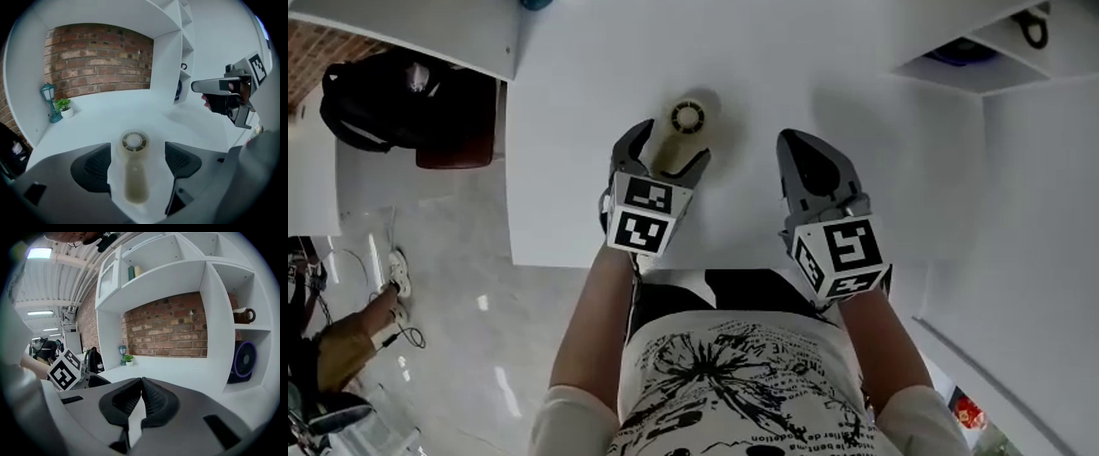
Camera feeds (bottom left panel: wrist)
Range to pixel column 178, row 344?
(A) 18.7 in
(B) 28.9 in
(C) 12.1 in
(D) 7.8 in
A

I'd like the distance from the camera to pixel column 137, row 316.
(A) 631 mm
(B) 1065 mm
A

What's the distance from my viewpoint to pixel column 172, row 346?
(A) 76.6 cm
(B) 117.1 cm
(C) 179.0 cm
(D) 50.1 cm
D

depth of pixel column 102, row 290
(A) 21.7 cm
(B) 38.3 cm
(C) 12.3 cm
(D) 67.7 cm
B

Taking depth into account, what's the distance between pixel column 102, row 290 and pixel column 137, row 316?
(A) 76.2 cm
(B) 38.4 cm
B

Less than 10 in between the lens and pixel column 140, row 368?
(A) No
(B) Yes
A

